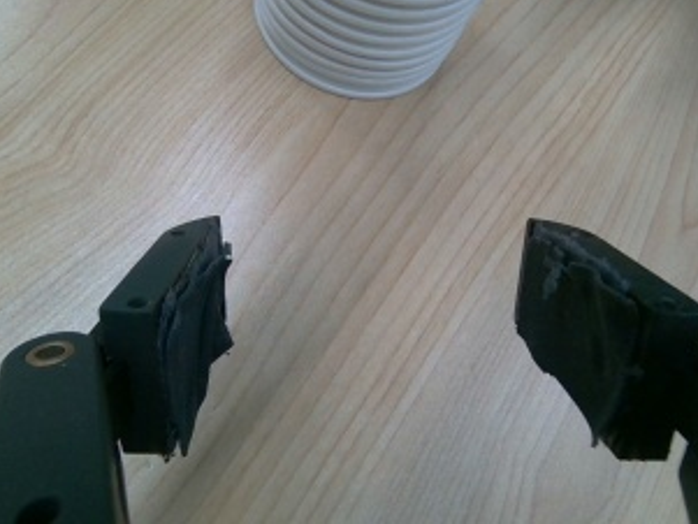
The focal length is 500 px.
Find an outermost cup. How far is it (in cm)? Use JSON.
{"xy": [360, 26], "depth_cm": 14.2}
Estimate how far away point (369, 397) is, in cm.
14.0
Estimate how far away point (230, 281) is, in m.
0.14
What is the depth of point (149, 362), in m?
0.07
